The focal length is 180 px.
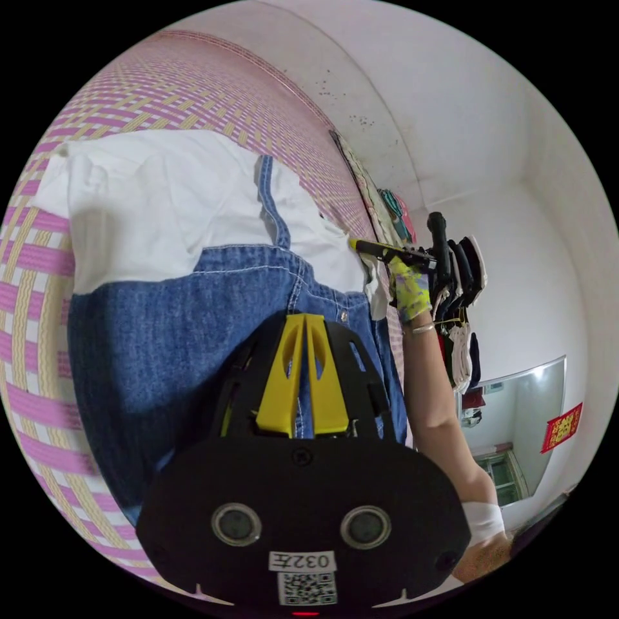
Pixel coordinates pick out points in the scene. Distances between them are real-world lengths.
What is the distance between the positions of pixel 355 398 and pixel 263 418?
3.8 centimetres

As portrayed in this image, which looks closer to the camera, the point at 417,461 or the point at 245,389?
the point at 417,461

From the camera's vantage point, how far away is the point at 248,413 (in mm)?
63

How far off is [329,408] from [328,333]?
48 mm

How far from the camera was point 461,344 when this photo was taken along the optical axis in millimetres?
612

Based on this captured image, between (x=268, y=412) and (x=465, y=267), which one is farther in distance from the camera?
(x=465, y=267)

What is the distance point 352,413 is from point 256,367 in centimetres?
4.8

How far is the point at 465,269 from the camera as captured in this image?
2.140 feet

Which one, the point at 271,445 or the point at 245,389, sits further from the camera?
the point at 245,389

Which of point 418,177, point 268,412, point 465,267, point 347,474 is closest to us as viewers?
point 347,474

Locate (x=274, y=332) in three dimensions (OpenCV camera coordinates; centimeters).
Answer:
(-2.2, 0.9, 10.5)

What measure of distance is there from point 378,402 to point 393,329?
1.695 feet

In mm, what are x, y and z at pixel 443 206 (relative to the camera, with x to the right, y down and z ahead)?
(1588, -1332, 1620)

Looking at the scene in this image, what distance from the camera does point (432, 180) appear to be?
1359 mm

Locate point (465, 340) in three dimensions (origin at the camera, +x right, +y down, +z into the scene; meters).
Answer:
(0.646, 0.097, 0.606)

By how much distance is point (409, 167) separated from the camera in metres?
1.253

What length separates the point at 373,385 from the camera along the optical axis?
77mm

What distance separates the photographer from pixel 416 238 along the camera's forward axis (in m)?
1.878

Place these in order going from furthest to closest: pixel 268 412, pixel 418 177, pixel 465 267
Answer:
1. pixel 418 177
2. pixel 465 267
3. pixel 268 412

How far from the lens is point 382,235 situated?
748mm

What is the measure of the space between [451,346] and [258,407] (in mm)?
851

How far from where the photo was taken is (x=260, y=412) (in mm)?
64

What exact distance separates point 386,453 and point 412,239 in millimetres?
2311
